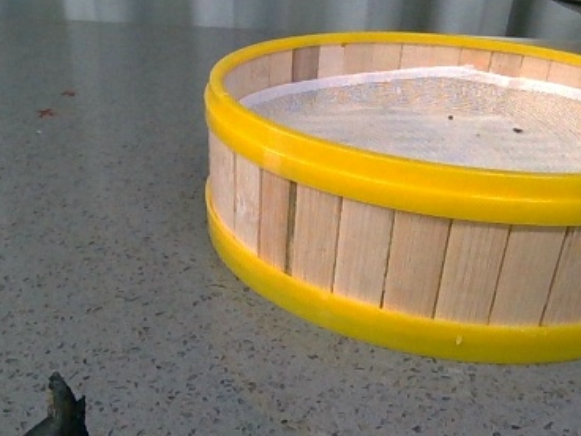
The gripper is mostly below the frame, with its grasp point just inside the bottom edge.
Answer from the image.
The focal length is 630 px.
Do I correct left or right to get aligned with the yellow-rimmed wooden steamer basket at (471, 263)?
right
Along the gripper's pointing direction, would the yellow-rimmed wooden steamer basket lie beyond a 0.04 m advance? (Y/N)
Y
